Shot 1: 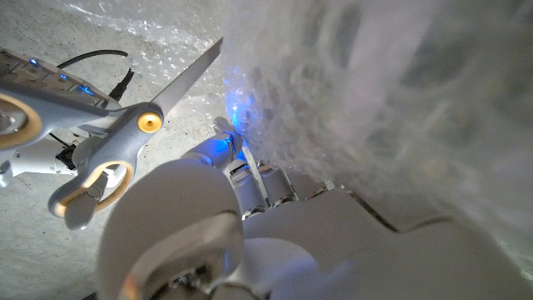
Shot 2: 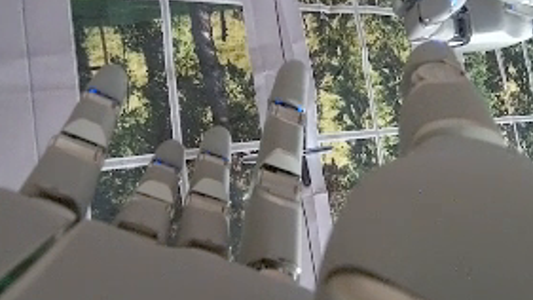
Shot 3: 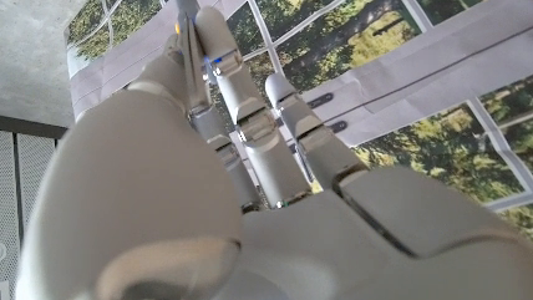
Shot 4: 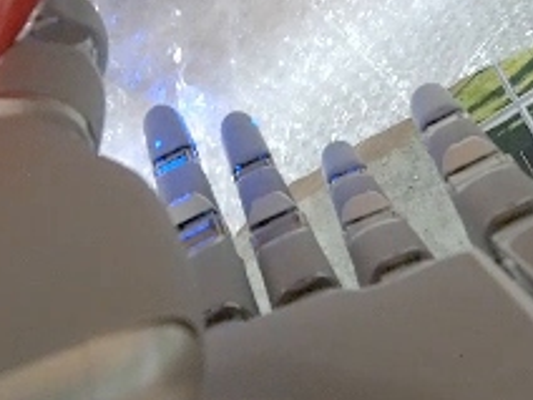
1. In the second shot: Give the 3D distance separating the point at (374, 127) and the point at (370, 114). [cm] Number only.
2.1
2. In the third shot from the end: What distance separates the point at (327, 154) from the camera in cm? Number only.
64.4
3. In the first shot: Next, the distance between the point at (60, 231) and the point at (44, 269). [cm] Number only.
25.6
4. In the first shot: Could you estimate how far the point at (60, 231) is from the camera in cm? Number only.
81.0
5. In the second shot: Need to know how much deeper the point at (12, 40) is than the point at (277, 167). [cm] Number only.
32.7
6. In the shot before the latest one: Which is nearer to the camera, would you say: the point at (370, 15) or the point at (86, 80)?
point at (370, 15)
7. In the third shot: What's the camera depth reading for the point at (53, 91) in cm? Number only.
112.9
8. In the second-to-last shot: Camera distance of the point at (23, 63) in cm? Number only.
94.0
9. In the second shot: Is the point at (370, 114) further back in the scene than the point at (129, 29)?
Yes.
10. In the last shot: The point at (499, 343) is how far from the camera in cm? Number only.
6.8
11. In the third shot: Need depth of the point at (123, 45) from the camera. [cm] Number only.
66.8
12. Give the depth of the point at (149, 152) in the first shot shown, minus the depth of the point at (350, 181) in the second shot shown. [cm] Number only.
16.7
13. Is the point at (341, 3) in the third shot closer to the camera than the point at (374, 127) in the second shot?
Yes.
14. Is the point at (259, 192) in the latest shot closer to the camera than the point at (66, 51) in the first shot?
Yes.
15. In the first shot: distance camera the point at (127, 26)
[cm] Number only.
55.4
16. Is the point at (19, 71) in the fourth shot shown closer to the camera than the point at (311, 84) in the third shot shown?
Yes.
